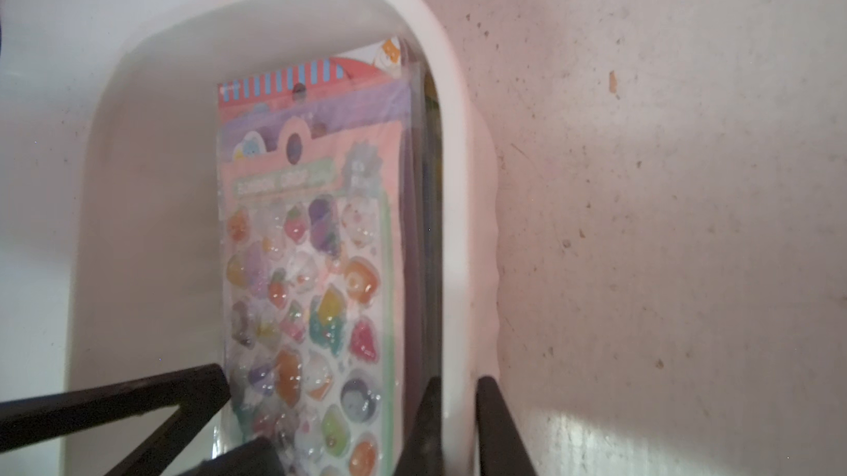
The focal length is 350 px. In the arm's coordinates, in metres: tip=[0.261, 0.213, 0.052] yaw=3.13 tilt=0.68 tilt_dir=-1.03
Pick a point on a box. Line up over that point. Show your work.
Box: pixel (143, 211)
Where the gripper would land: (509, 351)
Error right in the picture ~ -0.148 m
Error up in the picture ~ 0.050 m
Picture right, in the arm's axes = (cos(yaw), sin(yaw)) = (cos(3.13), sin(3.13)) = (-1.000, 0.012)
Picture up, in the arm's axes = (-sin(yaw), cos(yaw)) = (-0.012, -1.000)
Move = error right * picture right + error up * picture up = -0.148 * (-1.000, 0.012) + 0.050 * (-0.012, -1.000) = (0.147, -0.052) m
New position = tip + move = (0.261, 0.213) + (0.147, -0.052) = (0.408, 0.161) m
Length of the move = sqrt(0.147**2 + (-0.052)**2) = 0.156 m
Lined up before the move (within 0.02 m)? 0.156 >= 0.02, so no
